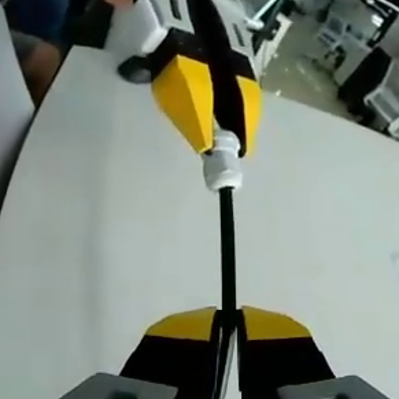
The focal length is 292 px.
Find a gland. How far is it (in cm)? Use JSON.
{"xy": [222, 166], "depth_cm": 13.9}
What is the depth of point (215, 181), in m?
0.14
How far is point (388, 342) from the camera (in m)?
0.30
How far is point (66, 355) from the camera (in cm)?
17.2
